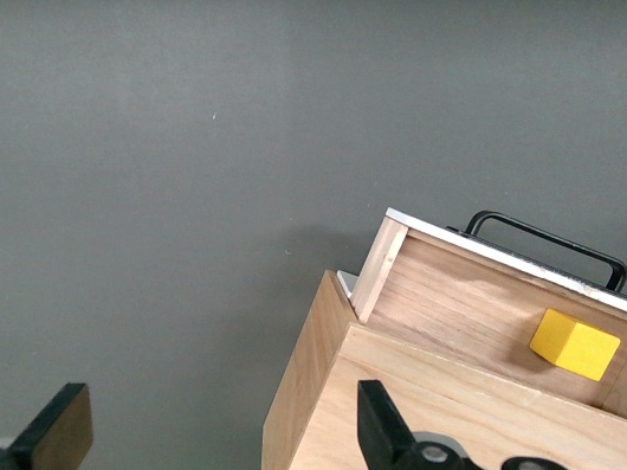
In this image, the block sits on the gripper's right.
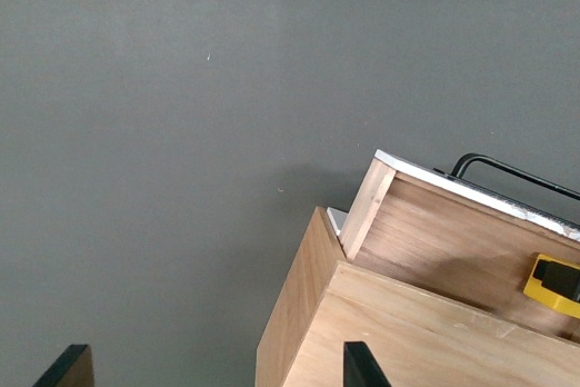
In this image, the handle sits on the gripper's right.
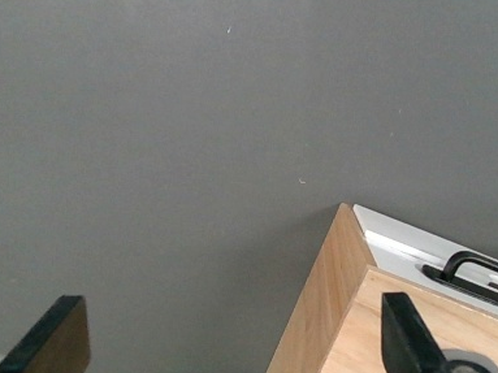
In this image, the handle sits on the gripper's right.
